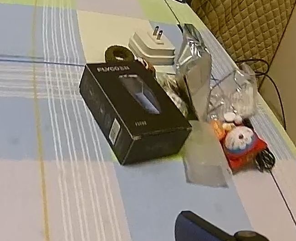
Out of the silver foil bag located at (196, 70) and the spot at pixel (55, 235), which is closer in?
The spot at pixel (55, 235)
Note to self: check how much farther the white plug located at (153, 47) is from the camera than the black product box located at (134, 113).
About 0.164 m
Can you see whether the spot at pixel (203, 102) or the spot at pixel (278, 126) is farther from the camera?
The spot at pixel (278, 126)
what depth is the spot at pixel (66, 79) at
About 0.439 m
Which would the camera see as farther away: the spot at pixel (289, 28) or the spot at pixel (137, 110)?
The spot at pixel (289, 28)
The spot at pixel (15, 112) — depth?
About 0.362 m
